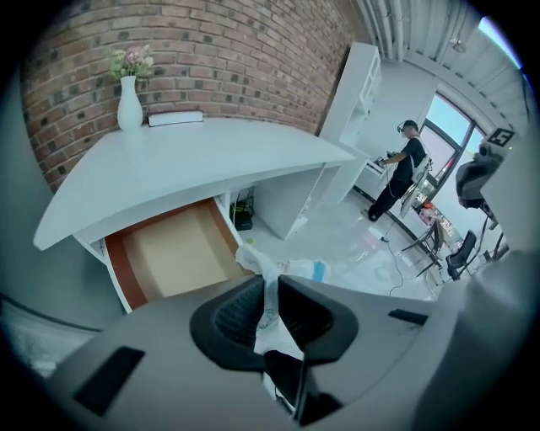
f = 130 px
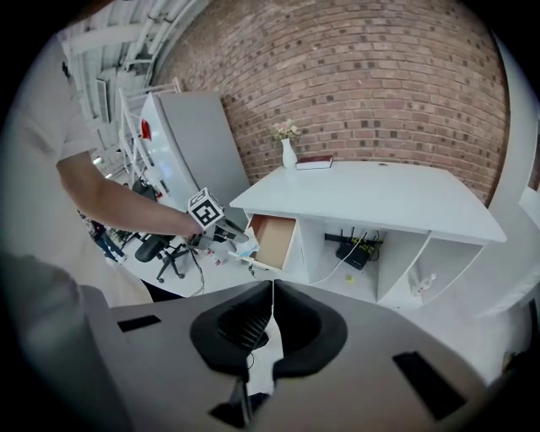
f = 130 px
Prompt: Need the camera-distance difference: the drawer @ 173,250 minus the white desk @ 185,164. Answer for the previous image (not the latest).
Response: Something like 4.0 inches.

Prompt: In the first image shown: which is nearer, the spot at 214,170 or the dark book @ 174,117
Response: The closer one is the spot at 214,170.

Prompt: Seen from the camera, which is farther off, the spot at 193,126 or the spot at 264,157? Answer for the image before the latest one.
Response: It would be the spot at 193,126.

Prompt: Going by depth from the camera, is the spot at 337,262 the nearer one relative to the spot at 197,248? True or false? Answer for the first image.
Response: False.

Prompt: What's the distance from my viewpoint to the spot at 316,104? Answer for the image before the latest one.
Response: 43.3 inches or so.

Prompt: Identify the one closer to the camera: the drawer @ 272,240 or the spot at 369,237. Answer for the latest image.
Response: Closer: the drawer @ 272,240

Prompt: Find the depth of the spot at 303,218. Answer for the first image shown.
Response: 49.1 inches or so.

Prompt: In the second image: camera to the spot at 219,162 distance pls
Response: 38.3 inches or so.

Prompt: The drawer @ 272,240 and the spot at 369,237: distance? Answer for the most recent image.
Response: roughly 33.5 inches

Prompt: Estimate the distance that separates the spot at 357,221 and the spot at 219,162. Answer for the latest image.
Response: About 40.6 inches apart.

